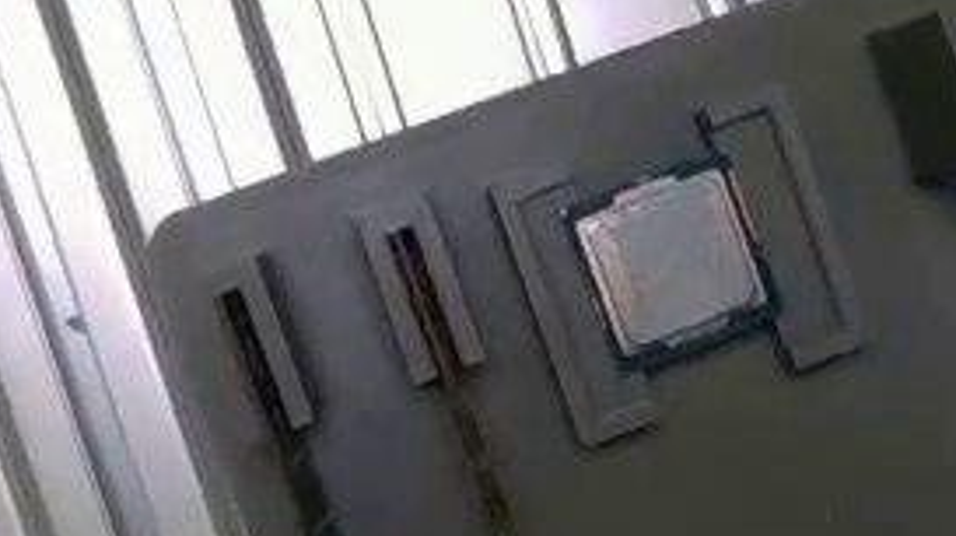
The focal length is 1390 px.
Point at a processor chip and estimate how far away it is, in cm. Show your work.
Position in the image: (667, 246)
Endpoints: (645, 180), (703, 345)
Size in pixels = √((703 − 645)² + (345 − 180)²) = 175 px
True size ≈ 3.6 cm
Depth = focal length × true size ÷ size in pixels = 1390 × 3.6 ÷ 175 = 28.6 cm
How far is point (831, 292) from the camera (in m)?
0.290
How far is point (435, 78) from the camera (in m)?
0.301
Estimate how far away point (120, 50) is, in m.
0.300
